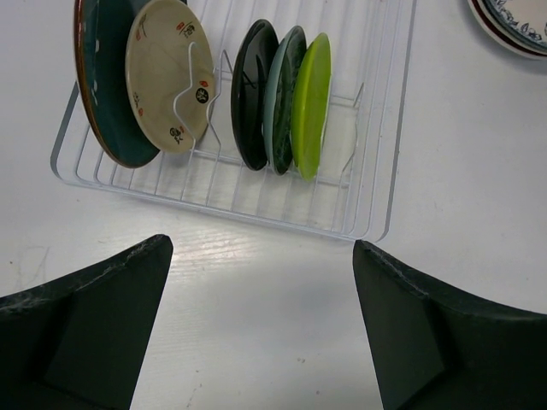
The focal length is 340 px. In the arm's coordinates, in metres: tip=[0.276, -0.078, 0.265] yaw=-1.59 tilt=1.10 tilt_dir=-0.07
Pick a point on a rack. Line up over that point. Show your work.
Rack: at (346, 202)
Spot straight below the gripper: (244, 267)
Offset right in the image ~ 0.125 m
Offset up in the image ~ 0.081 m
Image right, in the arm's axes = (cos(yaw), sin(yaw)) = (cos(-1.59), sin(-1.59)) = (-0.019, -1.000)
Image up, in the arm's axes = (-sin(yaw), cos(yaw)) = (1.000, -0.019)
Move = offset right * image right + offset up * image up = 0.125 * (-0.019, -1.000) + 0.081 * (1.000, -0.019) = (0.079, -0.127) m
Target = tip + move = (0.276, -0.078) + (0.079, -0.127) = (0.355, -0.205) m
Length of the move = sqrt(0.079**2 + (-0.127)**2) = 0.150 m
Lined up already (within 0.02 m)? 0.150 >= 0.02, so no
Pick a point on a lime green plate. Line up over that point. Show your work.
Lime green plate: at (310, 102)
Spot straight below the gripper: (244, 267)
Offset right in the image ~ 0.051 m
Offset up in the image ~ 0.142 m
Image right, in the arm's axes = (cos(yaw), sin(yaw)) = (cos(-1.59), sin(-1.59)) = (-0.019, -1.000)
Image up, in the arm's axes = (-sin(yaw), cos(yaw)) = (1.000, -0.019)
Move = offset right * image right + offset up * image up = 0.051 * (-0.019, -1.000) + 0.142 * (1.000, -0.019) = (0.141, -0.054) m
Target = tip + move = (0.276, -0.078) + (0.141, -0.054) = (0.417, -0.132) m
Length of the move = sqrt(0.141**2 + (-0.054)**2) = 0.151 m
Lined up already (within 0.02 m)? 0.151 >= 0.02, so no
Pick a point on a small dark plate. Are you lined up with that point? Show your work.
Small dark plate: at (259, 47)
Spot straight below the gripper: (244, 267)
Offset right in the image ~ 0.004 m
Offset up in the image ~ 0.193 m
Image right, in the arm's axes = (cos(yaw), sin(yaw)) = (cos(-1.59), sin(-1.59)) = (-0.019, -1.000)
Image up, in the arm's axes = (-sin(yaw), cos(yaw)) = (1.000, -0.019)
Move = offset right * image right + offset up * image up = 0.004 * (-0.019, -1.000) + 0.193 * (1.000, -0.019) = (0.193, -0.008) m
Target = tip + move = (0.276, -0.078) + (0.193, -0.008) = (0.469, -0.086) m
Length of the move = sqrt(0.193**2 + (-0.008)**2) = 0.193 m
Lined up (within 0.02 m)? 0.193 >= 0.02, so no
